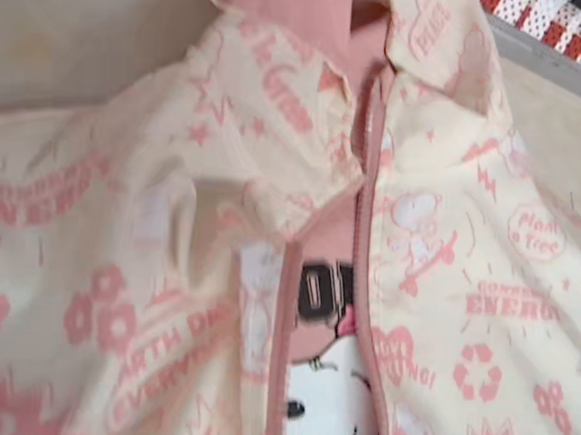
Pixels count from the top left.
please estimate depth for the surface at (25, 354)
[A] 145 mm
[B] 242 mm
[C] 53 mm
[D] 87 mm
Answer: B
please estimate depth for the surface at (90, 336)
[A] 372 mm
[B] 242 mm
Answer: B
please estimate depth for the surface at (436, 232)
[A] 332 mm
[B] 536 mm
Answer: A
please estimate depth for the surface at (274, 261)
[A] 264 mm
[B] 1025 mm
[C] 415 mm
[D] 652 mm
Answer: A
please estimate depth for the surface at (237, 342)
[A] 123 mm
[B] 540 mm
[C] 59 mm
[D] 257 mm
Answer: D
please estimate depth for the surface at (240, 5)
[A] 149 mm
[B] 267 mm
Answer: B
